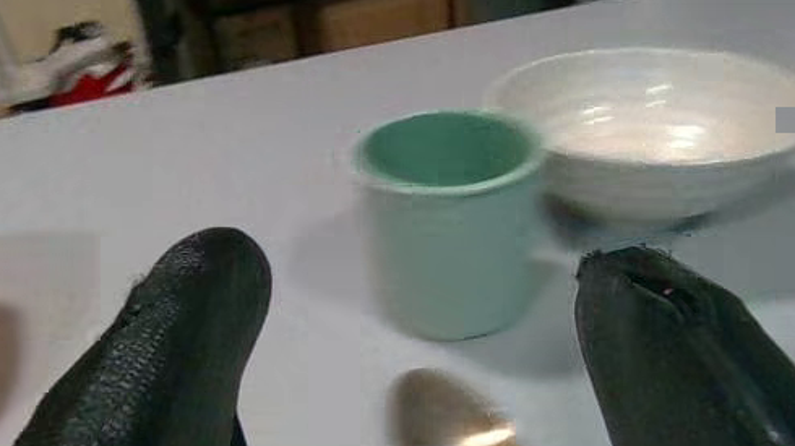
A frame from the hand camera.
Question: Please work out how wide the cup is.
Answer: 2.7 inches

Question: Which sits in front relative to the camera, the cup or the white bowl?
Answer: the cup

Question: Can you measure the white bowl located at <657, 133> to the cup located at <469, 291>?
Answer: 7.6 inches

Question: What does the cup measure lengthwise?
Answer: 4.1 inches

